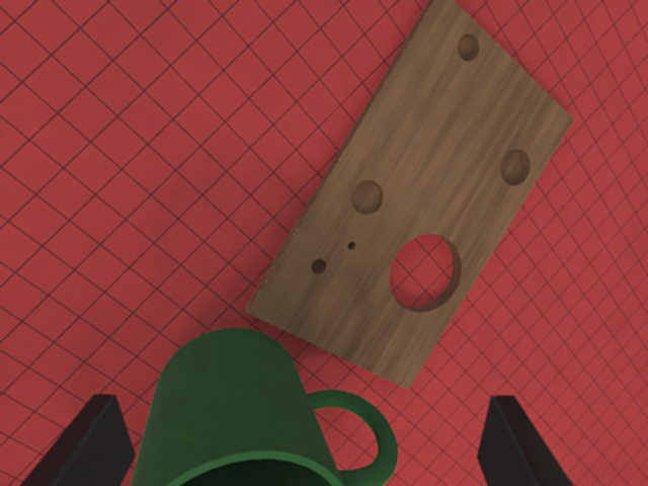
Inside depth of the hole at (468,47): 0.6 cm
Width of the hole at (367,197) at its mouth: 2.0 cm
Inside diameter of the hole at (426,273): 5.2 cm
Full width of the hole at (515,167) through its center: 2.3 cm
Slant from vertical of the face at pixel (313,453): 0 deg
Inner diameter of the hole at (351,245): 0.5 cm
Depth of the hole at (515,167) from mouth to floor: 0.7 cm
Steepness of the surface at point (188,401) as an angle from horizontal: 90 deg
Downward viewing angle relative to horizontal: 70 deg
